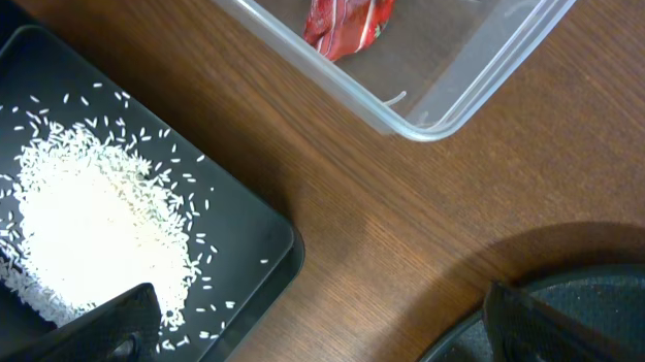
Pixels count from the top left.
estimated depth of point column 332, row 276 ... 0.25 m.
range to point column 152, row 73 ... 0.24 m.
camera-to-point column 323, row 262 distance ... 0.25 m.
point column 200, row 289 camera range ... 0.25 m.
point-to-point distance point column 51, row 22–point column 200, row 289 ... 0.22 m.
point column 470, row 334 depth from viewpoint ... 0.25 m.
